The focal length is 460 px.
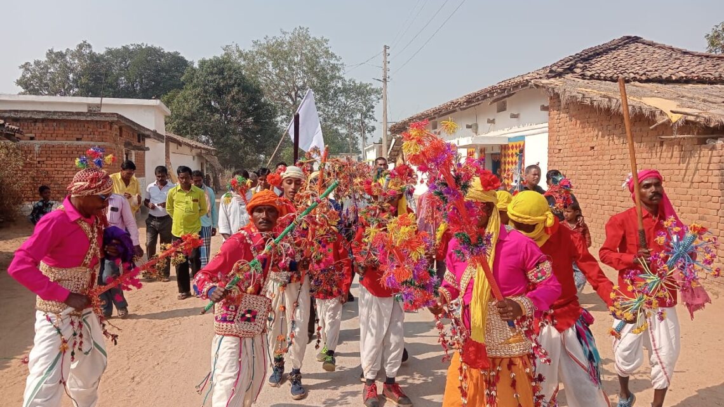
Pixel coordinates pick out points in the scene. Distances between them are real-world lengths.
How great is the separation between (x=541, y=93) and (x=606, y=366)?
9414mm

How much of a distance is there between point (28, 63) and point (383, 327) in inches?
2671

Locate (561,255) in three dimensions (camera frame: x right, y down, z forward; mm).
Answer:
(1453, 380, 3324)

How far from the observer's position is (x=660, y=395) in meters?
3.54

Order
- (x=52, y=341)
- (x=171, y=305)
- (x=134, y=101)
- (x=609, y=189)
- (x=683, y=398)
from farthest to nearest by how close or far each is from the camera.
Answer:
1. (x=134, y=101)
2. (x=609, y=189)
3. (x=171, y=305)
4. (x=683, y=398)
5. (x=52, y=341)

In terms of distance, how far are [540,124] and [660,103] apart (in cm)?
439

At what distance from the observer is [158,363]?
496 cm

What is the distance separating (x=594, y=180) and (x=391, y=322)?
839cm

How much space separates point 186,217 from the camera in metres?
7.43

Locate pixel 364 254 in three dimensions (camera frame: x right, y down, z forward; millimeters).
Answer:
(20, 448, 4020)

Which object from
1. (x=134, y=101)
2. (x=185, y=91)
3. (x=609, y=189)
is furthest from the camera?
(x=185, y=91)

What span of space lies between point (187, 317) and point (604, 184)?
9004 mm

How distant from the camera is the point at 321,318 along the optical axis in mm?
4754

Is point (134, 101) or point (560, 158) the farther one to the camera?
point (134, 101)

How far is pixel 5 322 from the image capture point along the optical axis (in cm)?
640

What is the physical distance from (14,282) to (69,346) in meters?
7.19

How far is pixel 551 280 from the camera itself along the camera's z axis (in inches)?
107

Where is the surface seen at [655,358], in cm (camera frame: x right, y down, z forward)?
(225, 119, 349)

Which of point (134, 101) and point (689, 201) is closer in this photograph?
point (689, 201)

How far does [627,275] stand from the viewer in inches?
135

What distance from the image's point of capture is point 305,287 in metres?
4.32

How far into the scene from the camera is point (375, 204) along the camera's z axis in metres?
4.06

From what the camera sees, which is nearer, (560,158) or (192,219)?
(192,219)
